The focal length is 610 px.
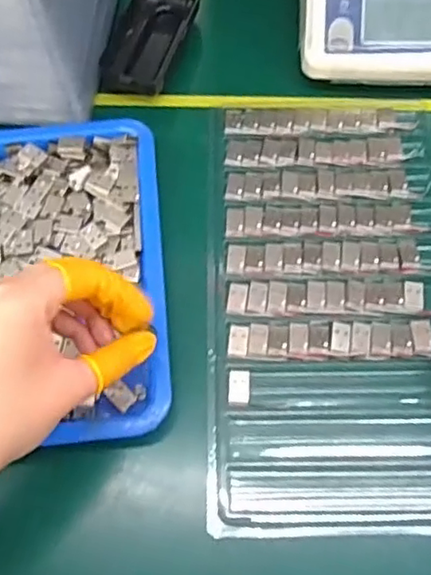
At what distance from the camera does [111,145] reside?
418 millimetres

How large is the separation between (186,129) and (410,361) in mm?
227

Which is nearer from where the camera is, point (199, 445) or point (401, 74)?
point (199, 445)

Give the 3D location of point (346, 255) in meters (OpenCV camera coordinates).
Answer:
(0.086, -0.021, 0.394)

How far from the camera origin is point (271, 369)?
365mm

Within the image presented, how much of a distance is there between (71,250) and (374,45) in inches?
10.27

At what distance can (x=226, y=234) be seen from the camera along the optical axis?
403 millimetres

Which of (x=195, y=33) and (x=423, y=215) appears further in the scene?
(x=195, y=33)

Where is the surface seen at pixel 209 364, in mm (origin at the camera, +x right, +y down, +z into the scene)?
(-3, 46, 374)

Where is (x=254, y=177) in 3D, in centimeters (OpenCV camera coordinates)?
(2.8, -7.7, 42.1)

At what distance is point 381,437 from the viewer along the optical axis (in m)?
0.351

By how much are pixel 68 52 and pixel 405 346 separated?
0.938ft

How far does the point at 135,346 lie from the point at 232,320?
0.288 feet

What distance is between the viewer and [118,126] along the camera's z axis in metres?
0.417

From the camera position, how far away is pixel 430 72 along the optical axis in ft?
1.421

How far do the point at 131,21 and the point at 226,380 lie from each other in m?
0.299

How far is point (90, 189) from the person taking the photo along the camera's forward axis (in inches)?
16.17

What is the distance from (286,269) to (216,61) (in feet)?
0.645

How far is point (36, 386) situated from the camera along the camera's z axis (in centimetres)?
26.7

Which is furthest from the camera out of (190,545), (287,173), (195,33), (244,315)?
(195,33)

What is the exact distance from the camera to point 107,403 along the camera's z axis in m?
0.361

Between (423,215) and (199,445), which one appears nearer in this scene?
(199,445)

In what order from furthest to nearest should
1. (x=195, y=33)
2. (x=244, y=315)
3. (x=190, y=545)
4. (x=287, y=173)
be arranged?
(x=195, y=33) > (x=287, y=173) > (x=244, y=315) > (x=190, y=545)
